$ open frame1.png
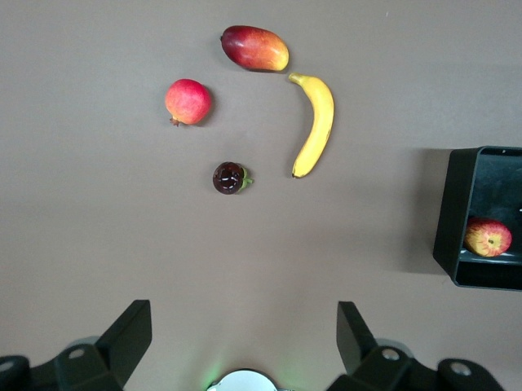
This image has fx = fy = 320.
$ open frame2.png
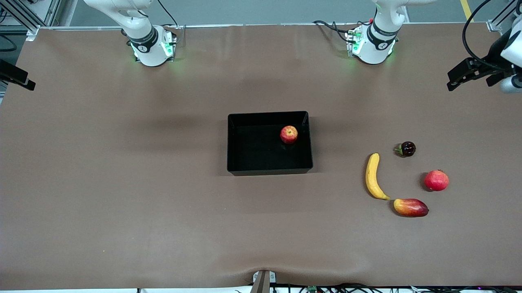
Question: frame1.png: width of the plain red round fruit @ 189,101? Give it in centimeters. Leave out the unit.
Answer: 8.1

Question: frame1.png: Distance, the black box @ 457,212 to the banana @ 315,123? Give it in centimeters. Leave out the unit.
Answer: 29.1

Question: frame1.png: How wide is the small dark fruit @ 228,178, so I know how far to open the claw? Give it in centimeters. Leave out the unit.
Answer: 6.7

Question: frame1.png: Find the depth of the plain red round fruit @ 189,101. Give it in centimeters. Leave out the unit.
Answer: 54.5

